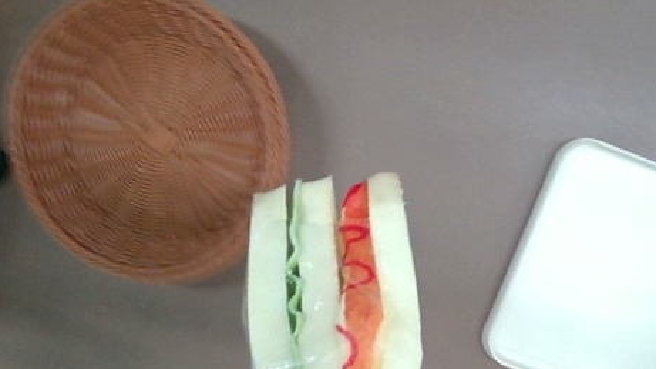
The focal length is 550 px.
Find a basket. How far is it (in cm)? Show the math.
Pixel: (145, 114)
Edges: (76, 254), (214, 10)
Apparent span = √((214 - 76)² + (254 - 10)²) = 280 px
Actual span ≈ 29.0 cm
Distance from the camera = focal length · actual span / apparent span = 550 · 29.0 / 280 = 57.0 cm
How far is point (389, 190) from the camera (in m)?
0.176
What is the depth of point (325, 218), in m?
0.170
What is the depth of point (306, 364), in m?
0.145
